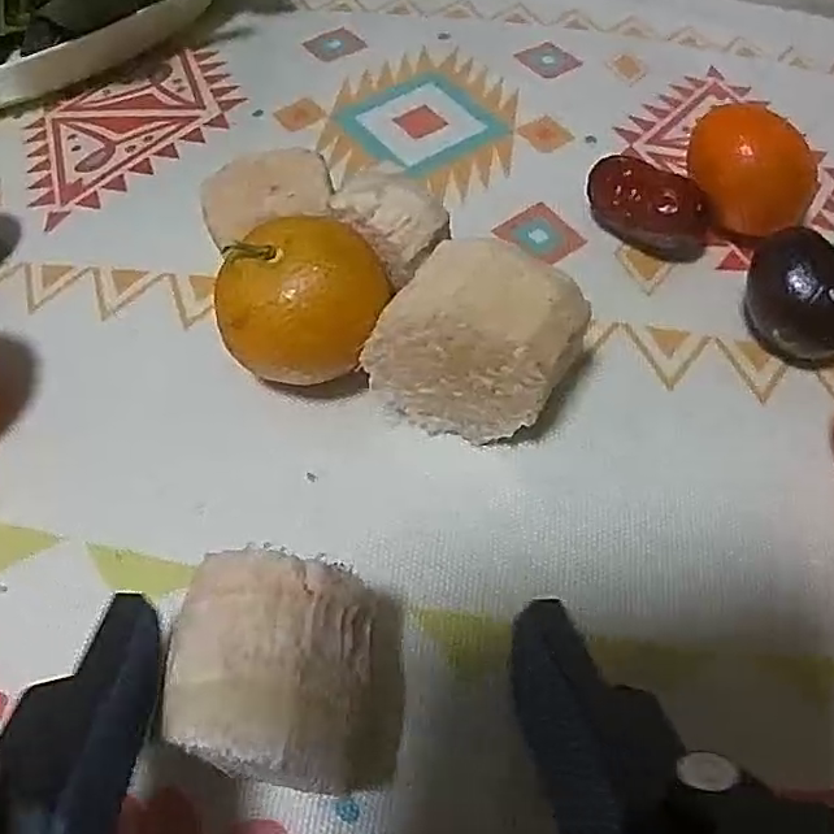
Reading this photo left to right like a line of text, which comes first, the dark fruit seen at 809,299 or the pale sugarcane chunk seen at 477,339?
the pale sugarcane chunk

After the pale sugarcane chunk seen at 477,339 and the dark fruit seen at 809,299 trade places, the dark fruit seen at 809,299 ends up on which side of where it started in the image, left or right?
left

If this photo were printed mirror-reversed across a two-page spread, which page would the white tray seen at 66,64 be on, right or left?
right

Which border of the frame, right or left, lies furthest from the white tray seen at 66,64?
right

